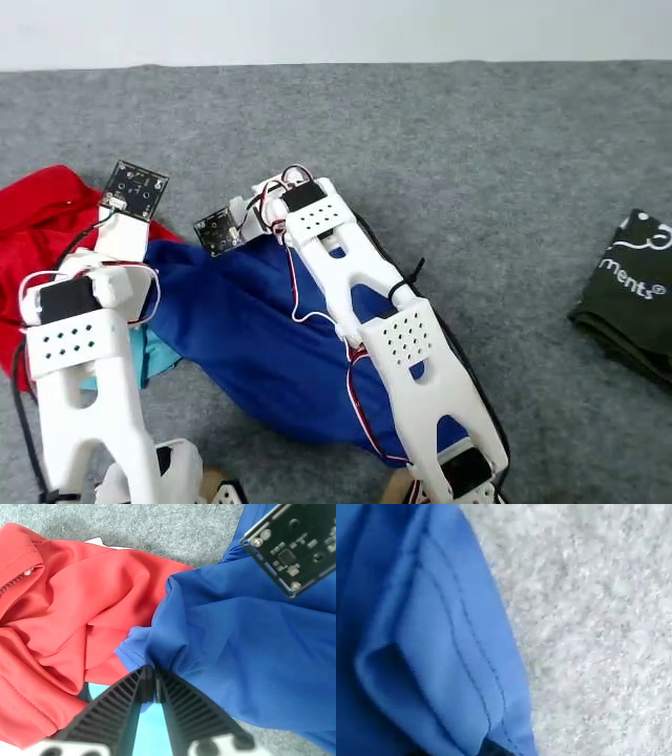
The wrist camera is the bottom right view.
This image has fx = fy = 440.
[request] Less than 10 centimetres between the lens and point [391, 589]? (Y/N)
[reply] Y
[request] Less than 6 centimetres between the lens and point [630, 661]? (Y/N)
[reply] N
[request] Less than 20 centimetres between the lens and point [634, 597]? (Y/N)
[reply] Y
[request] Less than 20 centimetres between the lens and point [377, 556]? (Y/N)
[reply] Y
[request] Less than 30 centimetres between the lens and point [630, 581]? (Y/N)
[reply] Y
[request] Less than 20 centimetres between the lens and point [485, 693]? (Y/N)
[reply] Y
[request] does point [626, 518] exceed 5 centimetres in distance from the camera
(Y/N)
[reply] Y
